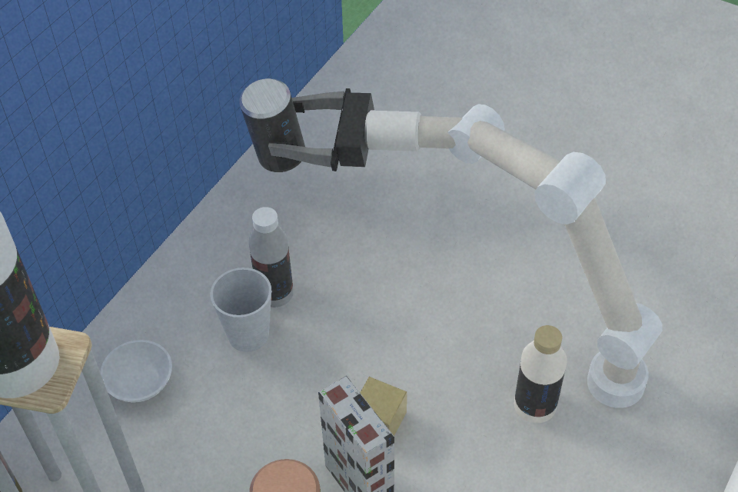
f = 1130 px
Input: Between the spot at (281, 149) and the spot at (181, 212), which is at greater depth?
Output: the spot at (181, 212)
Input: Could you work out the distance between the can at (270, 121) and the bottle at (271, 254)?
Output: 0.6 feet
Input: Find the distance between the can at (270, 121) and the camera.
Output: 4.7 feet
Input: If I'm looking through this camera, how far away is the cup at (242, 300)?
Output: 4.6 feet
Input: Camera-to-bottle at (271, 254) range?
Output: 4.5 feet
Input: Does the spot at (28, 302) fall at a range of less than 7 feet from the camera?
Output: yes
